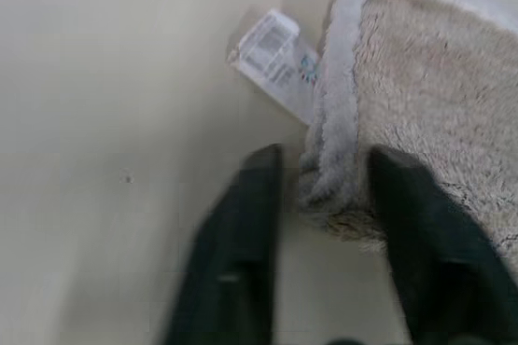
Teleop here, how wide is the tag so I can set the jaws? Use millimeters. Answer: Maybe 28mm.
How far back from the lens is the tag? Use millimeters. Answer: The camera is 116mm from the tag.
